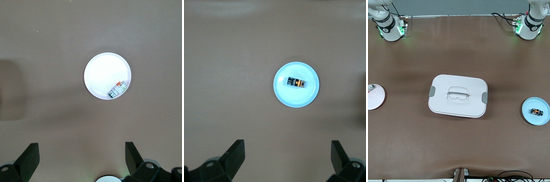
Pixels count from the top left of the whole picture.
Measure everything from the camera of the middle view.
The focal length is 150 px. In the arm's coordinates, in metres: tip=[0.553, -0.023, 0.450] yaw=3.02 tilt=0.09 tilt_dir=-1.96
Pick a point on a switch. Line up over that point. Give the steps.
Switch: at (296, 81)
Spot straight below the gripper: (292, 107)
Gap right in the picture ≈ 0.019 m
Gap up in the picture ≈ 0.102 m
Picture right, in the arm's axes = (cos(yaw), sin(yaw)) = (cos(3.02), sin(3.02)) = (-0.993, 0.121)
Picture up, in the arm's axes = (-sin(yaw), cos(yaw)) = (-0.121, -0.993)
Move = gap right × picture right + gap up × picture up = 0.019 × (-0.993, 0.121) + 0.102 × (-0.121, -0.993) = (-0.031, -0.099) m
Target = tip + move = (0.553, -0.023) + (-0.031, -0.099) = (0.522, -0.122) m
Length of the move = √((-0.031)² + (-0.099)²) = 0.104 m
Lined up before moving (within 0.02 m)? 0.104 ≥ 0.02, so no
